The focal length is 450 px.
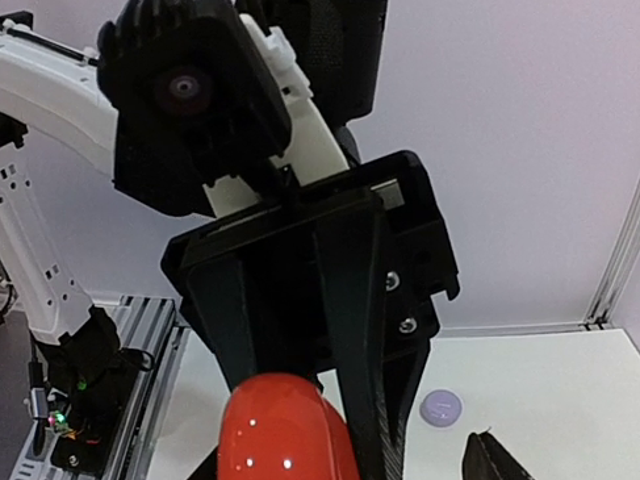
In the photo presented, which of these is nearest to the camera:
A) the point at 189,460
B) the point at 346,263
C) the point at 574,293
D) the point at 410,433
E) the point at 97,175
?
the point at 346,263

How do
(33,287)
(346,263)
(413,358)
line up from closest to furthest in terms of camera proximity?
(346,263), (413,358), (33,287)

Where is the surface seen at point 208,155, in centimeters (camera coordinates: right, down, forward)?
(-2.9, -2.2, 11.3)

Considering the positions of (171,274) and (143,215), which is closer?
(171,274)

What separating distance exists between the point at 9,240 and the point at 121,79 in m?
0.344

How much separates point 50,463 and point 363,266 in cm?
51.0

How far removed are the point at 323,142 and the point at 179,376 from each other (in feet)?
1.616

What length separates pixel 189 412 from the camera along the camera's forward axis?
0.507 meters

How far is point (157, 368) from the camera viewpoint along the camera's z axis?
56.3cm

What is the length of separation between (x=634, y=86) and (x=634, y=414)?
17.77 inches

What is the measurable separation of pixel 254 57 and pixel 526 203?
571 mm

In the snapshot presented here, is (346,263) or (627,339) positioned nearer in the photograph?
(346,263)

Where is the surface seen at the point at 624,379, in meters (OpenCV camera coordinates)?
(0.439, 0.208, 0.527)

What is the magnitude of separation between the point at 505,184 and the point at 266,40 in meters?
0.522

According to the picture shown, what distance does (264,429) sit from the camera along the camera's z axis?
0.251ft

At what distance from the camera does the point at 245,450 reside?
74mm

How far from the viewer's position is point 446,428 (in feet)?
1.604

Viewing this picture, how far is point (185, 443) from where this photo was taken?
46.7 cm

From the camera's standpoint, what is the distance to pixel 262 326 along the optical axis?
131 millimetres

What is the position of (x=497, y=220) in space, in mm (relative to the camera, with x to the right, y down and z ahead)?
(249, -27, 598)

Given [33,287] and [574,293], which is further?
[574,293]

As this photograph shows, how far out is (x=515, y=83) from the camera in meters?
0.493

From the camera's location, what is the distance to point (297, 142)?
0.488 feet
